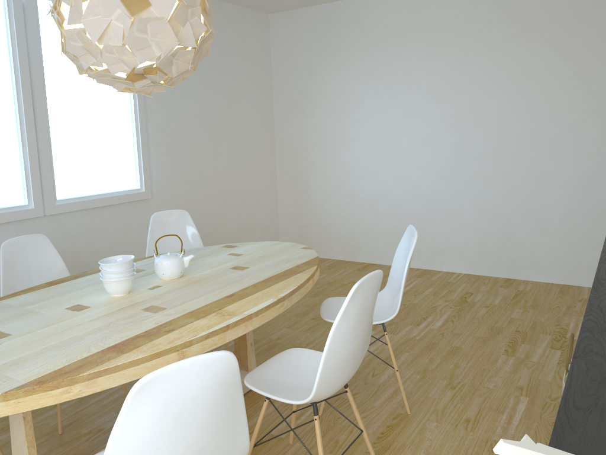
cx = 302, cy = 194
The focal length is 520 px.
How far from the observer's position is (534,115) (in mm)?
4483

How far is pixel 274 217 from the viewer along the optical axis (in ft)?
19.7

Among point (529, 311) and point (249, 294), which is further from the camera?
point (529, 311)

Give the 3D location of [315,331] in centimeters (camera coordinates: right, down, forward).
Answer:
(9, 97, 370)

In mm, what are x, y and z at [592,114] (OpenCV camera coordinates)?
(2348, -652, 4254)

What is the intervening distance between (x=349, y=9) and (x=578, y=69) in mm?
2211

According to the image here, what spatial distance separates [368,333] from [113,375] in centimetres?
92

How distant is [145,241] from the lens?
14.5ft

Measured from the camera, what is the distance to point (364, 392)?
2813 millimetres

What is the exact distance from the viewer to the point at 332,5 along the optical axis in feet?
17.6

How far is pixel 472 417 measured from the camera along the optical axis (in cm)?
253

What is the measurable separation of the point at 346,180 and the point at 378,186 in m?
0.37

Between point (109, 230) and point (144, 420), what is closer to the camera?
point (144, 420)

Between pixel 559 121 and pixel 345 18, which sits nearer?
pixel 559 121

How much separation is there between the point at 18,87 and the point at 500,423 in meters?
3.47

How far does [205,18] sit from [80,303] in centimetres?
129

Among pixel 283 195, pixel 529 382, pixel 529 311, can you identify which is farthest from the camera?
pixel 283 195

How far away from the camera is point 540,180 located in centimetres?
452

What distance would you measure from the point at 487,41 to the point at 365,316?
3565 millimetres

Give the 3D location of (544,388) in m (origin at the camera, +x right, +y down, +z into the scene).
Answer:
(1.28, 1.03, 2.77)

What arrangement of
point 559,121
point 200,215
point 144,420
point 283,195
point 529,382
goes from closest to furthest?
point 144,420 < point 529,382 < point 559,121 < point 200,215 < point 283,195

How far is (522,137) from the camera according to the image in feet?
15.0

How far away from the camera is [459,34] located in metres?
4.73
